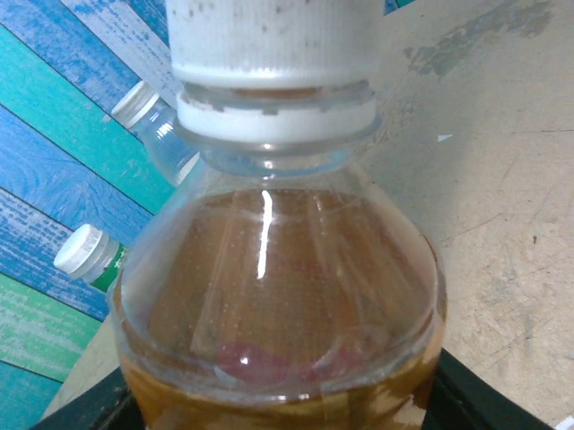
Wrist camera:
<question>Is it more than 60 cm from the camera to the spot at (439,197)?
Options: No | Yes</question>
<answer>No</answer>
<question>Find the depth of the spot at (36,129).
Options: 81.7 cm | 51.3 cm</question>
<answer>51.3 cm</answer>
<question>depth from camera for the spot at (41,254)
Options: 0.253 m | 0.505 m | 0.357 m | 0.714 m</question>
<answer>0.505 m</answer>
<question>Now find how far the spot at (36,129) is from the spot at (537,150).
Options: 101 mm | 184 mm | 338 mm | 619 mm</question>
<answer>619 mm</answer>
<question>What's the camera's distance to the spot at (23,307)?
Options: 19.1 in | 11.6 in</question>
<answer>19.1 in</answer>
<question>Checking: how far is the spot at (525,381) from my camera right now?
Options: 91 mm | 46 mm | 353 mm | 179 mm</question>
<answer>179 mm</answer>
